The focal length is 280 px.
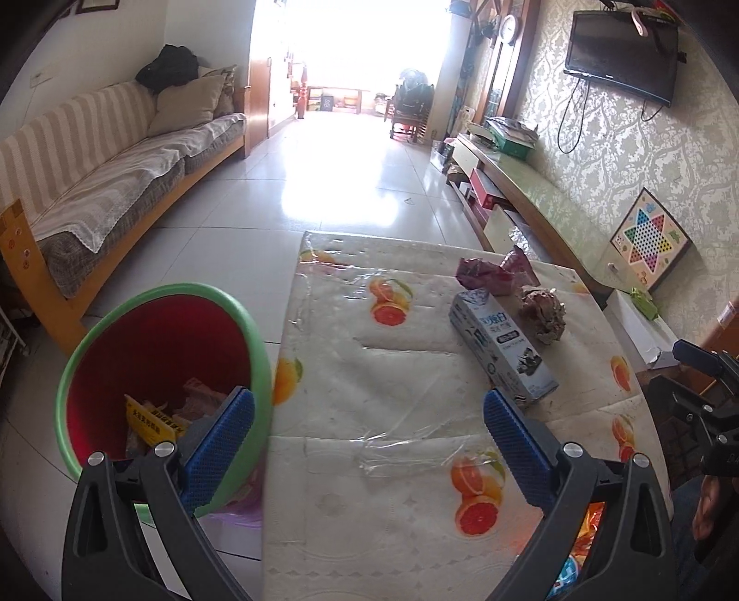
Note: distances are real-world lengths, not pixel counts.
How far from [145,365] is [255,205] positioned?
123.3cm

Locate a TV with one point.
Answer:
[619, 46]

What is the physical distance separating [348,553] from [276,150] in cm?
250.5

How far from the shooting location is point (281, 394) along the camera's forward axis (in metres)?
0.237

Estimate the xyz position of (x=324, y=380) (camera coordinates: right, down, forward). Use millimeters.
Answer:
(-43, 64, 255)

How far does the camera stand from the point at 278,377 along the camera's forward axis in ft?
0.816

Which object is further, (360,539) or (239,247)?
(239,247)

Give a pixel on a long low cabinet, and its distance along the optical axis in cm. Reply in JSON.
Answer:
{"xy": [530, 198], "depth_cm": 89.0}

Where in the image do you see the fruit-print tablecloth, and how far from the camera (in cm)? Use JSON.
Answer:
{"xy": [369, 462], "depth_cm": 20.8}

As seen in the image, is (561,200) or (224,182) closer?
(561,200)

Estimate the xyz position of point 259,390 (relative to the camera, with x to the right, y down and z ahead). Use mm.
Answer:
(-86, 62, 203)

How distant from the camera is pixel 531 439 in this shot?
73 millimetres

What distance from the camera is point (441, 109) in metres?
2.400

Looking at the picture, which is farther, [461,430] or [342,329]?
[342,329]

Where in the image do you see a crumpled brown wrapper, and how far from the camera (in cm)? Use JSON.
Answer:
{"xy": [543, 315], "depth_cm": 30.9}

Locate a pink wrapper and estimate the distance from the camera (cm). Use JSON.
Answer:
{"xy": [485, 273], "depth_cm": 33.5}

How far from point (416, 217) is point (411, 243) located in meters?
1.089

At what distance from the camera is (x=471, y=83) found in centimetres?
206.0

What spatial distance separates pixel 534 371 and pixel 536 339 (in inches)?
4.03

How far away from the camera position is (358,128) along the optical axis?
287.0 cm

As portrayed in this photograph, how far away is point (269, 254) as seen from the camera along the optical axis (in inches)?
41.46

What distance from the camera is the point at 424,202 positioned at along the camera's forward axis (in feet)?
5.268
